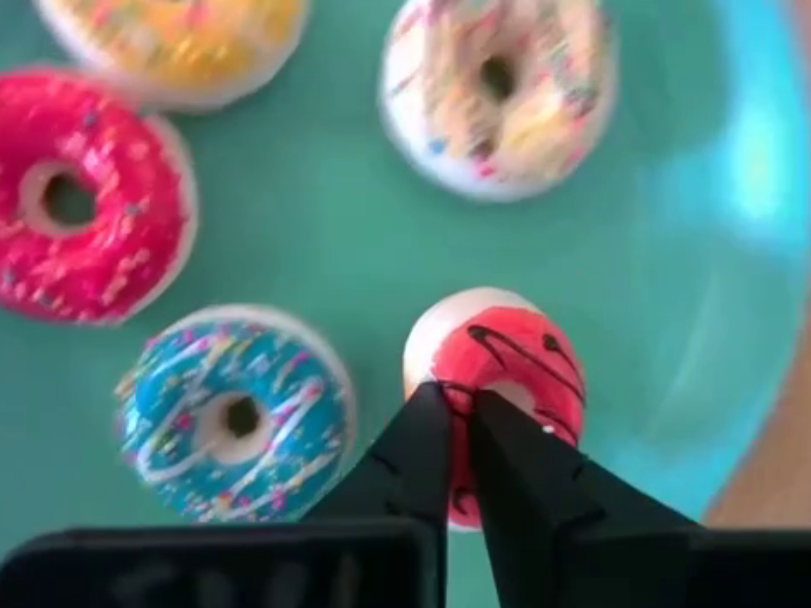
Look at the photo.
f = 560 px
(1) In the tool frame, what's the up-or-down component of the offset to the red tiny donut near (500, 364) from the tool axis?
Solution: Up by 0.4 in
